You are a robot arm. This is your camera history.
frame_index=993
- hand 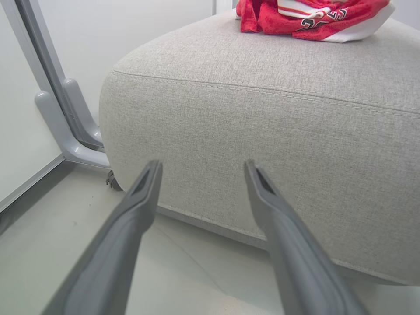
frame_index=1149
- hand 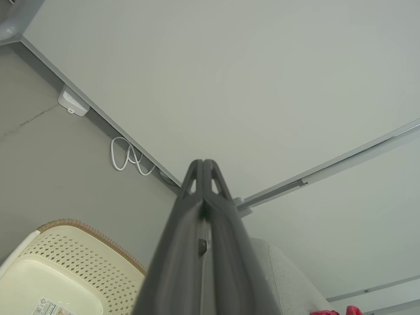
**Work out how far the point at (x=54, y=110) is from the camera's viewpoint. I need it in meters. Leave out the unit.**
0.648

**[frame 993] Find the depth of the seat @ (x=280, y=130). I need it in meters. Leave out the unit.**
0.218

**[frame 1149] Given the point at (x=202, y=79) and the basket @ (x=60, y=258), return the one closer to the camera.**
basket @ (x=60, y=258)

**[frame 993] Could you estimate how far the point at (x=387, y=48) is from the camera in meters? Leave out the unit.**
0.240

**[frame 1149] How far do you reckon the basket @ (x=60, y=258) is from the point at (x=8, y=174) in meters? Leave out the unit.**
0.228

